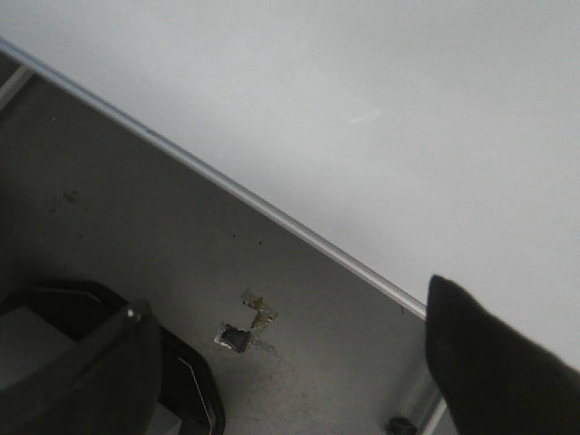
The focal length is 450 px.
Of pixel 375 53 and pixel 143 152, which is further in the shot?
pixel 143 152

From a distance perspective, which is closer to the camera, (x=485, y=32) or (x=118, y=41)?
(x=485, y=32)

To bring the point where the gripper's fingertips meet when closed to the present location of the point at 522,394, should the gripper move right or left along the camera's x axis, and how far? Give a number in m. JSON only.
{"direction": "right", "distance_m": 0.035}

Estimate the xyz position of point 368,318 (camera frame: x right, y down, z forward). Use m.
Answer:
(0.196, 0.270, 1.083)

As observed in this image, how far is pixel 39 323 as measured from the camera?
2.718ft

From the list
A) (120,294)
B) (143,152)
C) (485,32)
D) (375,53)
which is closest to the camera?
(485,32)

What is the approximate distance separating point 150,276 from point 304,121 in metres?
0.821

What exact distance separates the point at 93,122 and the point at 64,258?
351mm

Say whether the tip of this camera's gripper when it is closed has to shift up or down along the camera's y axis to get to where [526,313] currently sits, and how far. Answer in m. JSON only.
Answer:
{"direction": "down", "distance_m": 0.056}

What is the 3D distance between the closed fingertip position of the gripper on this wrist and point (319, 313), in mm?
988

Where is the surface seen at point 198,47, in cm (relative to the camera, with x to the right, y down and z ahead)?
(-7.1, -12.8, 36.0)

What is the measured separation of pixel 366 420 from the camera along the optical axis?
1033 millimetres

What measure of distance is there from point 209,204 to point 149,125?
679 millimetres

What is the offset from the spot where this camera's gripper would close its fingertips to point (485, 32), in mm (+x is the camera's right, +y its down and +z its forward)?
(113, -134, 146)

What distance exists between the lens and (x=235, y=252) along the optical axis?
3.595ft

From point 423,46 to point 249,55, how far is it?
13.0 centimetres

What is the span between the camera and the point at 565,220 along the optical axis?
1.017 feet

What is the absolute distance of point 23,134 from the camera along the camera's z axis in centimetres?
113.0

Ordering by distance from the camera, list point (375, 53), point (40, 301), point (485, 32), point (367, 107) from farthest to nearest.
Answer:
1. point (40, 301)
2. point (367, 107)
3. point (375, 53)
4. point (485, 32)

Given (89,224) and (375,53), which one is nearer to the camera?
(375,53)

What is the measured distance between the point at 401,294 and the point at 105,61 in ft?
1.157

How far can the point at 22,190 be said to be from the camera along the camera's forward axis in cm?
109.4

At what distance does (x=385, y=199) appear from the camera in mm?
368

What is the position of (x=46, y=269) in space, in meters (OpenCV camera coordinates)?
(-0.562, 0.146, 1.051)

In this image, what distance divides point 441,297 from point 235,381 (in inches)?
39.76

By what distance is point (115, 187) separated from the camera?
111.4 centimetres

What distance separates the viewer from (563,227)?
31.4 centimetres
